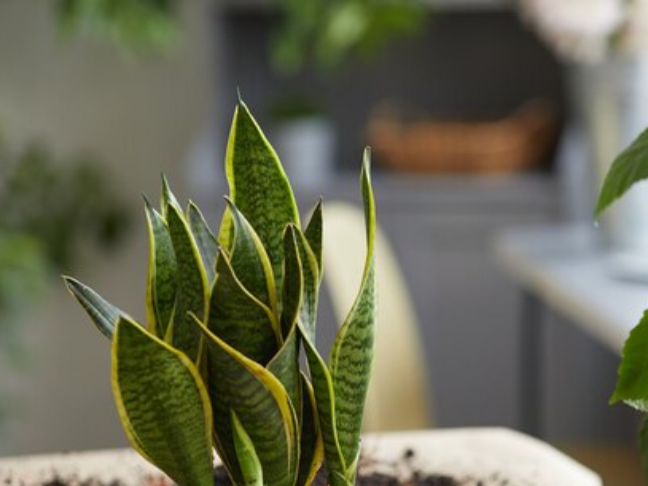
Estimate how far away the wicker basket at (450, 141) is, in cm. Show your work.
Endpoints: (368, 142), (557, 134)
Physical span: about 36.1 cm
Apparent span = sqrt((557 - 368)^2 + (142 - 134)^2) = 189 px
Focal length: about 2110 px
Distance = focal length * physical span / apparent span = 2110 * 36.1 / 189 = 403.0 cm
